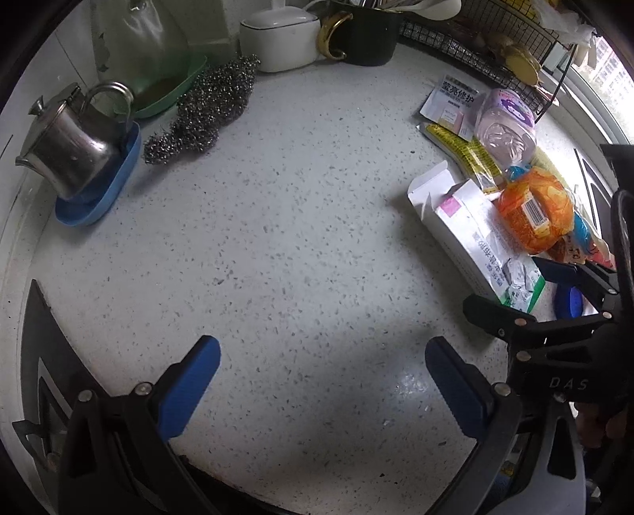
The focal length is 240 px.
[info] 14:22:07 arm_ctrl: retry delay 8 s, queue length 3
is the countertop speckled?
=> yes, it's a pale counter with darker specks all over.
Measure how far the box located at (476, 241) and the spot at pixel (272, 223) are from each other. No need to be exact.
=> 0.14 m
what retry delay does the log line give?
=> 8 s
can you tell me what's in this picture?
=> it's a speckled pale kitchen counter with a metal pot on a blue tray, a shiny scrubber-like coil, some packages and a dish rack around the edges, and black gripper parts in front.
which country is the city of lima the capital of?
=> peru
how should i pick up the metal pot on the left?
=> by its handle, keeping it upright
